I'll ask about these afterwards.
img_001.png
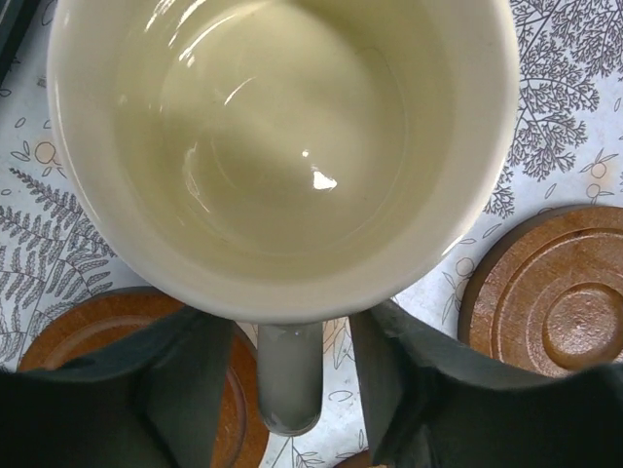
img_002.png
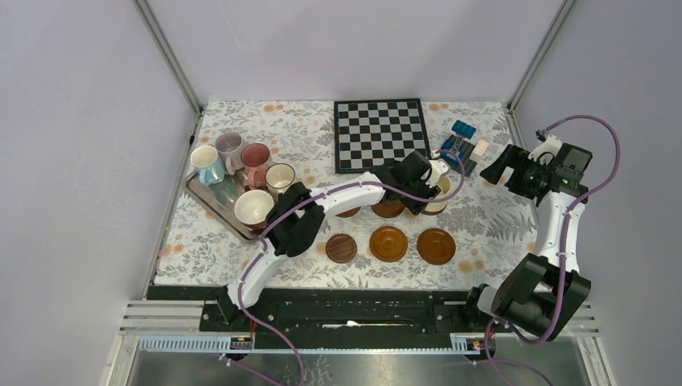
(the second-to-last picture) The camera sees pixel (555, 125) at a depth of 7 inches.
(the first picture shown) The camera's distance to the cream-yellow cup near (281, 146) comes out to 4 inches.
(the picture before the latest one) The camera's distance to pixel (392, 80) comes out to 4 inches.
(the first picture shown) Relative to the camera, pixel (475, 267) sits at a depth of 7 inches.
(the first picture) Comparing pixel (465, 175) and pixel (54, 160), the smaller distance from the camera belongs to pixel (465, 175).
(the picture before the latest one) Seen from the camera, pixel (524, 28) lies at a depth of 7 inches.
